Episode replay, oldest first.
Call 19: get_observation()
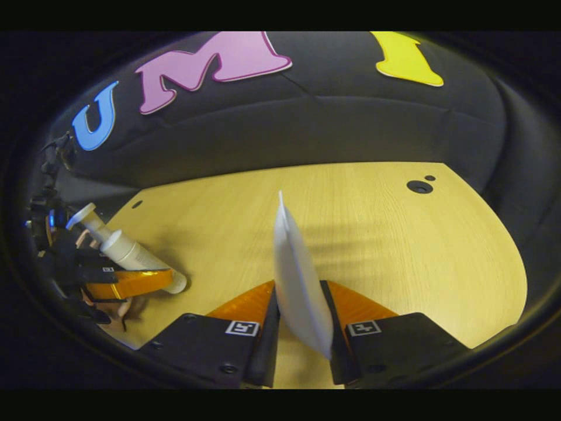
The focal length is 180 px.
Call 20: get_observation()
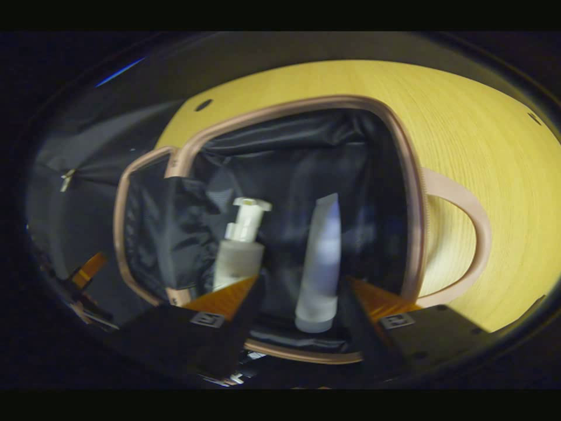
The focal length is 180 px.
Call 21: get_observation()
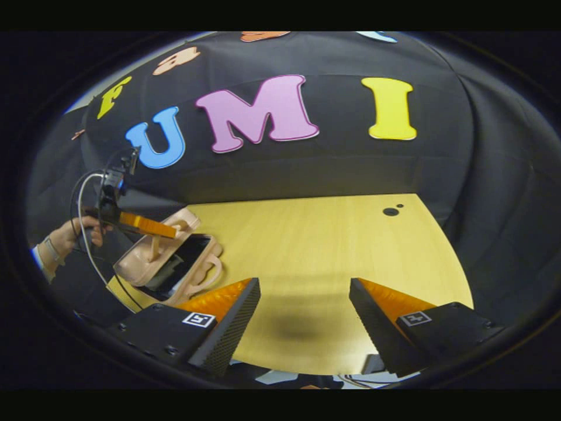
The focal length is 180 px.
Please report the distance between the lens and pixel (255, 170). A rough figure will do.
0.64 meters
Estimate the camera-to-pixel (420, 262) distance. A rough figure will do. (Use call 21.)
0.32 meters
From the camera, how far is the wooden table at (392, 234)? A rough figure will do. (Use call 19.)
0.20 meters
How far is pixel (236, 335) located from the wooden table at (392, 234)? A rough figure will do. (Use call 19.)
0.22 meters
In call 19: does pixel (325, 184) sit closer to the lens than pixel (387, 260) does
no
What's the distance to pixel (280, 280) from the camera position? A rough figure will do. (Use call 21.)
0.39 meters
